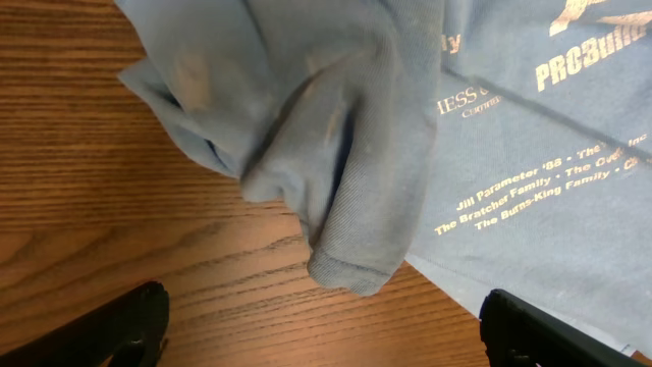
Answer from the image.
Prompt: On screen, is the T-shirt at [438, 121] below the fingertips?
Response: No.

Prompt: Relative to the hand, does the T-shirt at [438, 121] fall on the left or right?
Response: Right.

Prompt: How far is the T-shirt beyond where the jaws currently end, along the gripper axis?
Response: 3 in.

